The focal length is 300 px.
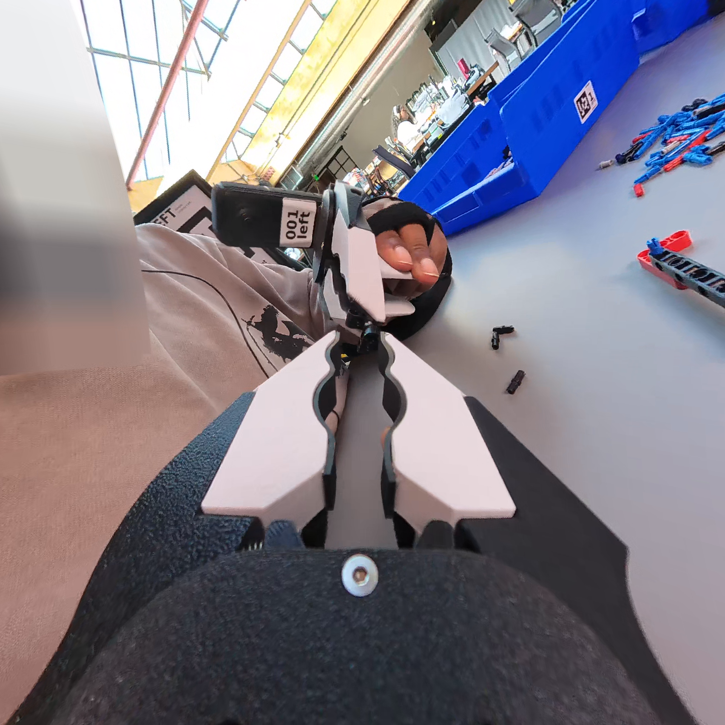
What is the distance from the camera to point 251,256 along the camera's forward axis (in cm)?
78.3

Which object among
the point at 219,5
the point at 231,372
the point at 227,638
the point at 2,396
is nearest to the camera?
the point at 227,638

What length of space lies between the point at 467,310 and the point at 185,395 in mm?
261

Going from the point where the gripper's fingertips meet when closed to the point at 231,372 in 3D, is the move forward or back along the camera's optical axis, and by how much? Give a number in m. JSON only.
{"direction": "forward", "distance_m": 0.120}

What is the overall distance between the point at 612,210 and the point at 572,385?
17.7cm

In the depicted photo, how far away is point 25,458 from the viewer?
0.169 metres

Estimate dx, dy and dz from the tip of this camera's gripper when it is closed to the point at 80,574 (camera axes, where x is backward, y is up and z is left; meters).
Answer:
(-0.002, -0.123, 0.144)

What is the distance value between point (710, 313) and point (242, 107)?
6.072 meters

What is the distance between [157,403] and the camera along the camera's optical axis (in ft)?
0.720

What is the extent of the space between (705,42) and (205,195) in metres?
0.842

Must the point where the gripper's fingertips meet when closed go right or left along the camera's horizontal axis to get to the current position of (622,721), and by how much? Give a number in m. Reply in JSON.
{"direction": "right", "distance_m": 0.032}

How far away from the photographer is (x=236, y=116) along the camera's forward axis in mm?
4563

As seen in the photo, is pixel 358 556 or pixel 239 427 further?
pixel 239 427

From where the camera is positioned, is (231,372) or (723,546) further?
(231,372)

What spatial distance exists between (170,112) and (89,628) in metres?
7.085

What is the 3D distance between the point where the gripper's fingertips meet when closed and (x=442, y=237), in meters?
0.140

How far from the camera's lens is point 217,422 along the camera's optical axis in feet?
0.275

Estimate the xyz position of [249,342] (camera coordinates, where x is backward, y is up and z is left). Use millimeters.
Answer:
(-310, 21, 116)

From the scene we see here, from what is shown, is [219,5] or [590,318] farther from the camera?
[219,5]

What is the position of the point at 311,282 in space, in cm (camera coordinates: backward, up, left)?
(-42.7, 11.3, 7.2)

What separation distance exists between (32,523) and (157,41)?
22.548ft

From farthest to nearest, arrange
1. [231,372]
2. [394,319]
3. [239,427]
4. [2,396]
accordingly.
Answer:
[394,319]
[231,372]
[2,396]
[239,427]

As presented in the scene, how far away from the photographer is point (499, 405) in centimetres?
19.4

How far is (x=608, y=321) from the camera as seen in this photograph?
6.98 inches

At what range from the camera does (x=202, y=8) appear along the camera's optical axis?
365.3 centimetres

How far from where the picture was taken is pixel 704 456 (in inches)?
4.35

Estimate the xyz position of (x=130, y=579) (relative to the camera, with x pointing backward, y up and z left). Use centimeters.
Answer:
(-5.2, -3.7, 4.0)
